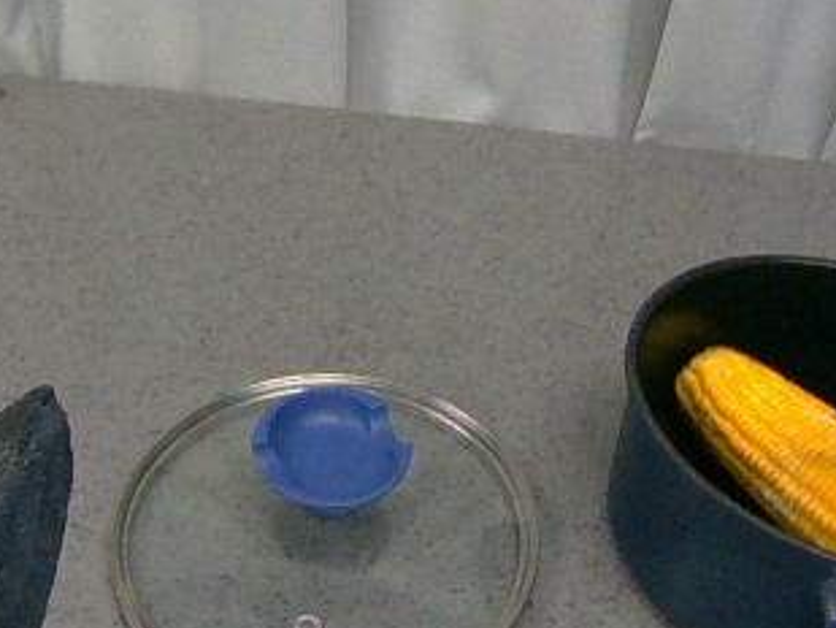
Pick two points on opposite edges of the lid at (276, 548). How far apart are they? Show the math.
Physical span: about 16.7 cm
Edge pixels: (114, 548), (537, 548)
Span in pixels = 537 - 114 = 423 px
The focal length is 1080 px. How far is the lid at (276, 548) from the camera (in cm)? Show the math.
Depth = focal length * physical span / span in pixels = 1080 * 16.7 / 423 = 42.6 cm
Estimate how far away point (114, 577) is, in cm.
40.9
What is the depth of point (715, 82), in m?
0.696
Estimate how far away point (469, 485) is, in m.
0.463
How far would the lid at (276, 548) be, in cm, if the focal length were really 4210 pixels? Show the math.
Depth = focal length * physical span / span in pixels = 4210 * 16.7 / 423 = 166.2 cm
